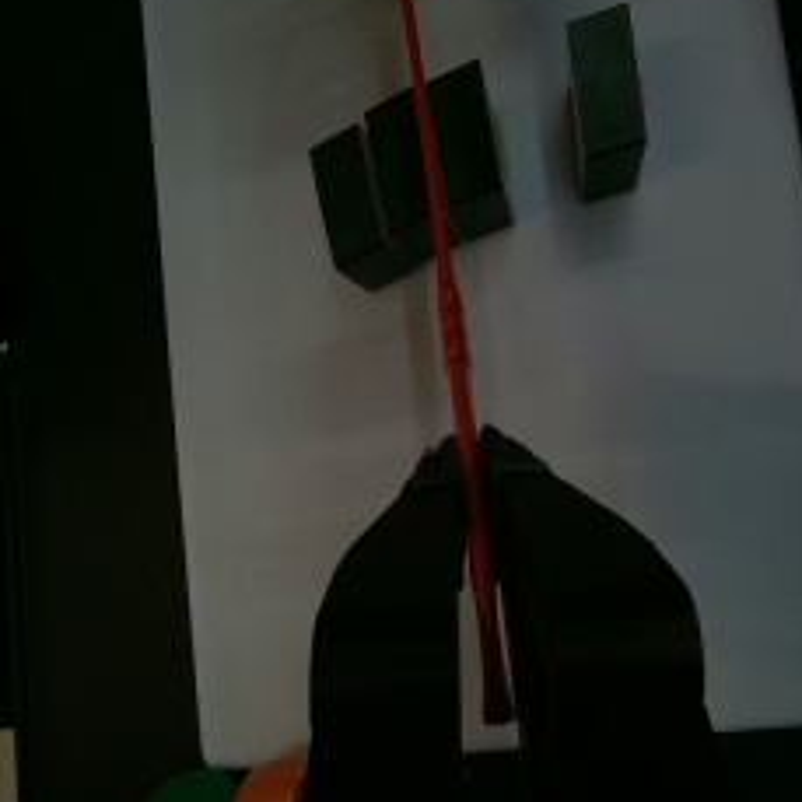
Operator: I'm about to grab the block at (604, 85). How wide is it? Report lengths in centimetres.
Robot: Around 2.1 centimetres across.
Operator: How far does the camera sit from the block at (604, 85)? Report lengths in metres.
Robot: Roughly 0.169 metres.
